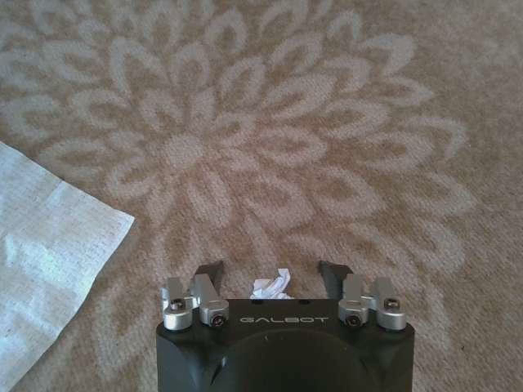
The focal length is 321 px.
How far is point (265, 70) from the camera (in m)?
0.29
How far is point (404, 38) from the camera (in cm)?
30.8
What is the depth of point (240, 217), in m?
0.24
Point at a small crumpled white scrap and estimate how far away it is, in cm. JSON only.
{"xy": [271, 284], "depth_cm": 22.5}
